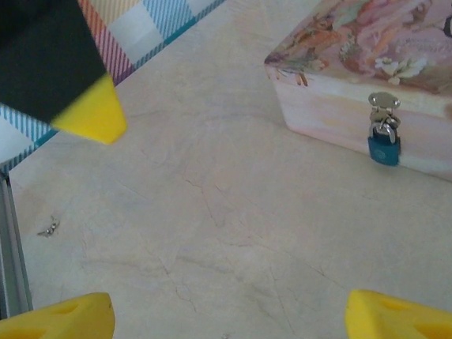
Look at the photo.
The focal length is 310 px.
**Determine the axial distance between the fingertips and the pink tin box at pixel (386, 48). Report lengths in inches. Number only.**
8.0

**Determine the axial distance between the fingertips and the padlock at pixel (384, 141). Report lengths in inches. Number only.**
7.0

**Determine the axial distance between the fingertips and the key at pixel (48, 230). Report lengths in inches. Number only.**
11.3

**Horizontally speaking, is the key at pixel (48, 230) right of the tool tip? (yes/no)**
No.

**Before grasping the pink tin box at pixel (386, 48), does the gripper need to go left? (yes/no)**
No.

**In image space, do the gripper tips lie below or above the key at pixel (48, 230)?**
Below.

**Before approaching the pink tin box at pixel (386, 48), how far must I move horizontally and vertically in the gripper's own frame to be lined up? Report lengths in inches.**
5.0 to the right / 2.6 up

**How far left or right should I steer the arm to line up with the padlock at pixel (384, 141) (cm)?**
12.9 to the right

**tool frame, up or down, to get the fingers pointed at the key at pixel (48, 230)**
down

